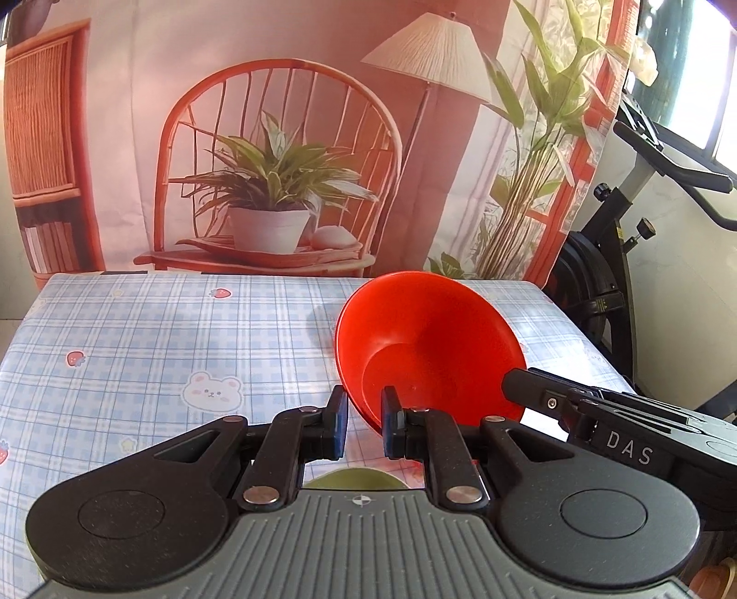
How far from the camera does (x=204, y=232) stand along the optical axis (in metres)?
0.522

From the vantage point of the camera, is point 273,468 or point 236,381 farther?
point 236,381

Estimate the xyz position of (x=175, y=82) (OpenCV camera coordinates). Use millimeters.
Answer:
(-257, -314, 345)

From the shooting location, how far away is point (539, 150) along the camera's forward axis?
0.561m

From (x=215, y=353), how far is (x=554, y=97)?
706mm

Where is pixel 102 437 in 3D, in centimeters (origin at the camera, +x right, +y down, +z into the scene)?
(-24.5, 12.0, 24.1)

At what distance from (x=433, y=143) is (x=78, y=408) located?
2.012 ft

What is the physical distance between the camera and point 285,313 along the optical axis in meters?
0.436

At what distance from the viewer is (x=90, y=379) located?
282 mm

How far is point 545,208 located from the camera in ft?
2.165

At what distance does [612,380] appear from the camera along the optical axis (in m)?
0.465

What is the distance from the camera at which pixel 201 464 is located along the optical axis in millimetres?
66

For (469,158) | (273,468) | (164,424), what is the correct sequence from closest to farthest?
(273,468) < (164,424) < (469,158)

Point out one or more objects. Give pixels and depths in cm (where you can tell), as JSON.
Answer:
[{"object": "printed backdrop", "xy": [277, 138], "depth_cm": 45.3}, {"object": "green plate", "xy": [353, 479]}, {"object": "checked tablecloth", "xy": [161, 346], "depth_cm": 34.7}, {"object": "exercise bike", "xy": [606, 214], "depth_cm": 69.7}, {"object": "large red bowl", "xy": [429, 346]}]

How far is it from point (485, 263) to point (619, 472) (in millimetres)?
726

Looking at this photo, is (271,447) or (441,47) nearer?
(271,447)

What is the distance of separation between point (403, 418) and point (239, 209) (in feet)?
1.626

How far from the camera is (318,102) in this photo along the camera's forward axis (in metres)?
0.430
